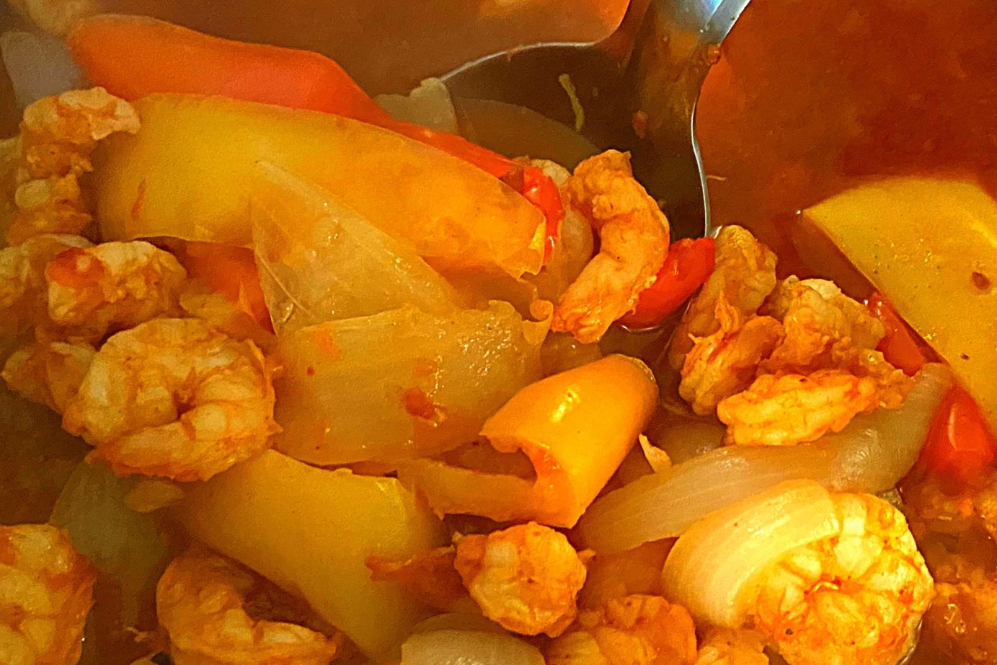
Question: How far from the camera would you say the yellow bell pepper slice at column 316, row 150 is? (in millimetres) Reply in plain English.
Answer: I'd estimate 198 millimeters.

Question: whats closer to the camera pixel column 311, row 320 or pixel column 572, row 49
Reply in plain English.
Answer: The closer one is pixel column 311, row 320.

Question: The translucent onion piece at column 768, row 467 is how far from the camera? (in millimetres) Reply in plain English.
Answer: The translucent onion piece at column 768, row 467 sits about 196 millimeters away.

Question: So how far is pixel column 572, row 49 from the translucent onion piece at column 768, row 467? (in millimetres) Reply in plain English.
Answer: Somewhere around 74 millimeters.

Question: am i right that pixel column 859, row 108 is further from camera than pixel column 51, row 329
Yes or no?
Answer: yes

